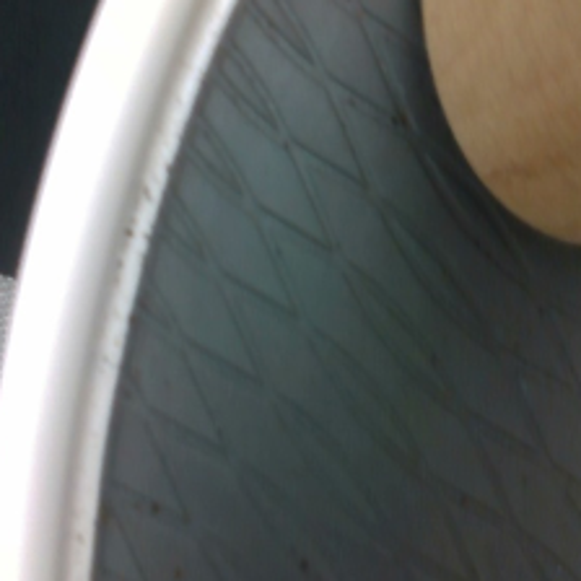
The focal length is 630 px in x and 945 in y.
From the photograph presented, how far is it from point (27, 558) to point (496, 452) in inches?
3.17

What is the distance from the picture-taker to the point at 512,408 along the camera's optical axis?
11.7 cm

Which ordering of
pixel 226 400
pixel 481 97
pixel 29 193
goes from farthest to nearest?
pixel 29 193
pixel 226 400
pixel 481 97

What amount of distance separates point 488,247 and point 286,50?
0.043m

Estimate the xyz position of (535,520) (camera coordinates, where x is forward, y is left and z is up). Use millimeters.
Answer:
(117, -43, -28)

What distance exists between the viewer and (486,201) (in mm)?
115

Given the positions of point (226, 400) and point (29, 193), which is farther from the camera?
point (29, 193)

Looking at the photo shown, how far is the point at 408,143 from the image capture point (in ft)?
0.374

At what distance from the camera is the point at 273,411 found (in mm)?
113

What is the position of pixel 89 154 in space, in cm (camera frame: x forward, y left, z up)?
(10.2, 3.3, 1.5)

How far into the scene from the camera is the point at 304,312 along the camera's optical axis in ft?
0.371

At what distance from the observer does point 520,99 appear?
3.24 inches

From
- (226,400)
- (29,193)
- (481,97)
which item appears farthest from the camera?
(29,193)

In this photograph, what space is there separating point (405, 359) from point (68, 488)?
5.9cm

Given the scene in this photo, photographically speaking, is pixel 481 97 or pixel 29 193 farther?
pixel 29 193

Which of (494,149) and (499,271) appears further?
(499,271)

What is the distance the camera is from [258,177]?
11.2 cm

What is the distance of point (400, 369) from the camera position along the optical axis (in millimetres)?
115

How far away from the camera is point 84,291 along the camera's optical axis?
0.338ft

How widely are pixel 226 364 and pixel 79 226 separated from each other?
0.094ft

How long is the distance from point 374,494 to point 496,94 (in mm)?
52

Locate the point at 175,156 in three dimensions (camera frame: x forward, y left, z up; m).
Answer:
(0.109, 0.021, 0.015)
